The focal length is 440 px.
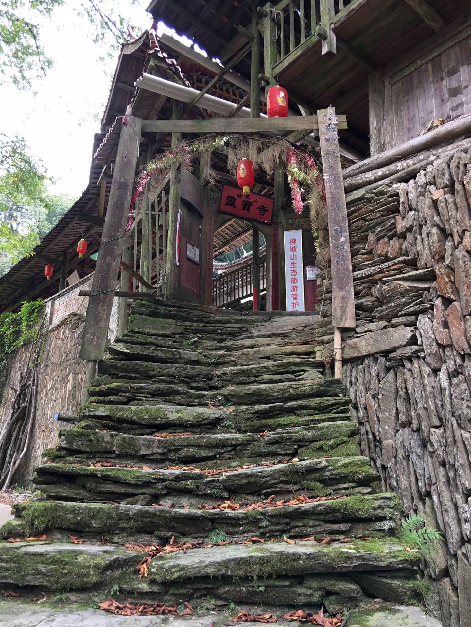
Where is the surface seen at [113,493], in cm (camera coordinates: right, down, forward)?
(-88, 130, 321)

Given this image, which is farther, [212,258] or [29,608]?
[212,258]

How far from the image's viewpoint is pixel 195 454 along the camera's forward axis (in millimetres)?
3637

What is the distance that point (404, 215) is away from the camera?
4680 millimetres

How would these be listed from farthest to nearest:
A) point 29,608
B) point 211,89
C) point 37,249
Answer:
point 37,249 → point 211,89 → point 29,608

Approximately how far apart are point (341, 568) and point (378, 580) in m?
0.23

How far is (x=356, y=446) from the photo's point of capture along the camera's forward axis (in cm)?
371

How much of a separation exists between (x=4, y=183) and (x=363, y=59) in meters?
8.07

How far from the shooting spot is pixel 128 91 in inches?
349

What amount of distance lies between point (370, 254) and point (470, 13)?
11.5 ft

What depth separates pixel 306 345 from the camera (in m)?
5.28

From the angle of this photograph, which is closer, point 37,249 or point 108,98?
point 108,98

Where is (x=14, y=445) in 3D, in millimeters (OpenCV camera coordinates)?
(-5274, 3166, 10617)

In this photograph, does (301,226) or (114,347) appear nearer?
(114,347)

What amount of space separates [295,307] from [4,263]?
2136 cm

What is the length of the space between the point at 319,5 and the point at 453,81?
111 inches

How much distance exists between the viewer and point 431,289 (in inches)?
164

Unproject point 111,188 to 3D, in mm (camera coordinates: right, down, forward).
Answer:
(-1312, -1322, 4699)

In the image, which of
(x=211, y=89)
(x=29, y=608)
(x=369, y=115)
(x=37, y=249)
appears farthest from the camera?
(x=37, y=249)

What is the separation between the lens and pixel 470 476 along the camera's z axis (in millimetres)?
3408

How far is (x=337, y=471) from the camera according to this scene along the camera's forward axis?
336 cm

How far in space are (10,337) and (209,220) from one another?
7.46 meters

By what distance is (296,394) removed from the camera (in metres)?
4.33
